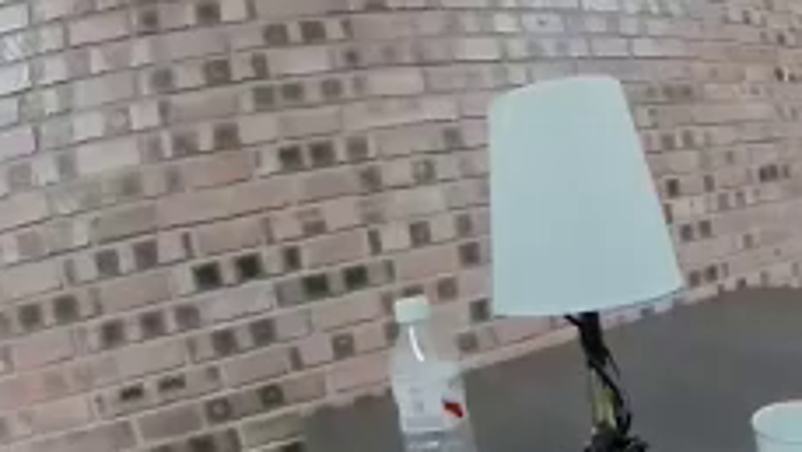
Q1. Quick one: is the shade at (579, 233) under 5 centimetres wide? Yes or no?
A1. No

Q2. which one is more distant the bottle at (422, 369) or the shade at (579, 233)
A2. The bottle

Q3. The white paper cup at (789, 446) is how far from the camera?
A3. About 36.4 centimetres

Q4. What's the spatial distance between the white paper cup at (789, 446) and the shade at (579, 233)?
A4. About 23.4 centimetres

